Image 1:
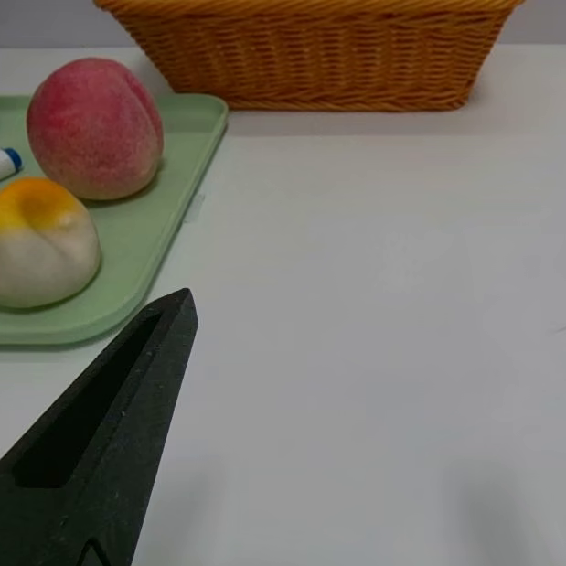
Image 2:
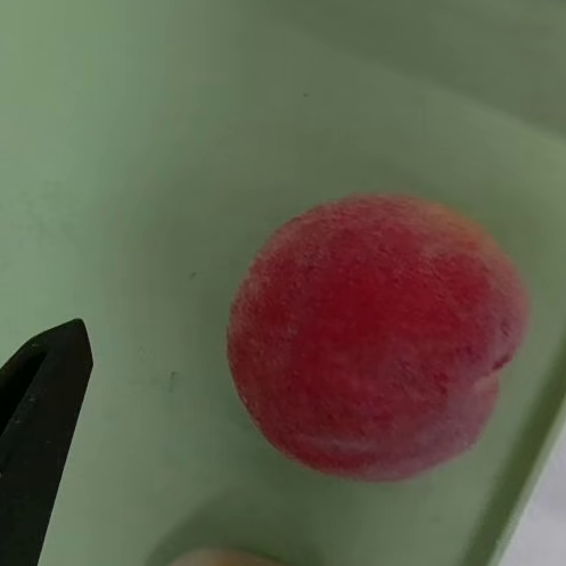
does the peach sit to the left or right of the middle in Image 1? left
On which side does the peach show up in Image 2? right
